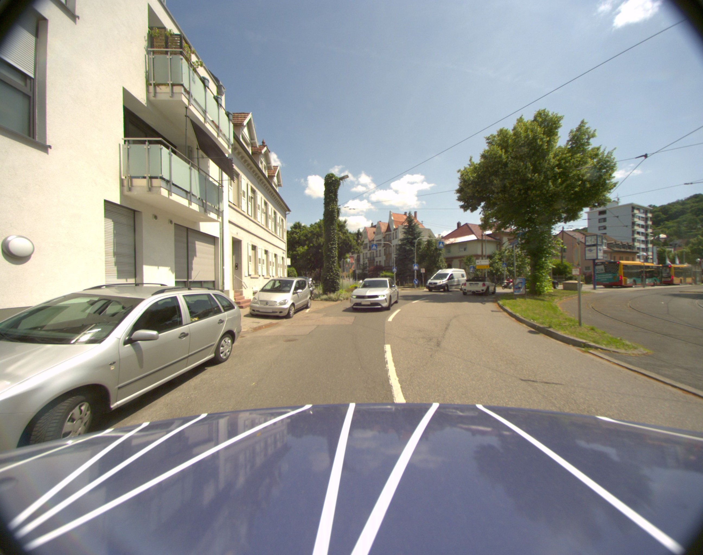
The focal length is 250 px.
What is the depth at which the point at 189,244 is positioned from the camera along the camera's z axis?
925 cm

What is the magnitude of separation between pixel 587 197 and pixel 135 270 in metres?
21.5

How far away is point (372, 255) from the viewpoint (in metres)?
78.4

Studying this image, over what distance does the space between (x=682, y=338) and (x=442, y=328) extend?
19.3 ft

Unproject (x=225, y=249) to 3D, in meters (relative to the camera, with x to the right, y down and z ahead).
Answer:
(-5.98, -1.42, 11.58)

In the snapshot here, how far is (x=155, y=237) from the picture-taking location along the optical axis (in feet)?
24.1

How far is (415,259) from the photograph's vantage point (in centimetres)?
4660

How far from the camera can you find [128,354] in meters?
2.71

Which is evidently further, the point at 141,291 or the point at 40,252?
the point at 141,291

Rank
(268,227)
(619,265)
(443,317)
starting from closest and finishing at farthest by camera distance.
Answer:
(443,317)
(268,227)
(619,265)

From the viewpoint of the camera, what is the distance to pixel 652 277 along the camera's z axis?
31.4m

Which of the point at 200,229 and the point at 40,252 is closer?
the point at 40,252

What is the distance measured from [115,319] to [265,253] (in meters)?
15.0

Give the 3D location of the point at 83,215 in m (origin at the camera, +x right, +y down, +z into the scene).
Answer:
(-5.83, -1.41, 5.35)

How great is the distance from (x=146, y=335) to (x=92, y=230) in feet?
12.7

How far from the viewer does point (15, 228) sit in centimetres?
426

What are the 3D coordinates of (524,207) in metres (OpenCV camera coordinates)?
(10.49, -4.42, 15.12)

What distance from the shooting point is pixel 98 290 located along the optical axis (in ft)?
18.5

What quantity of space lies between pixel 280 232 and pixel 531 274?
63.5 feet

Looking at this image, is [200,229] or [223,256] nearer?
[200,229]

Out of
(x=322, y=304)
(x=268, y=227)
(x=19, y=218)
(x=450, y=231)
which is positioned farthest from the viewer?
(x=450, y=231)

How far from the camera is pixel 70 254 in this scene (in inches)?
201

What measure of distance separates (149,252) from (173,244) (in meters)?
1.35
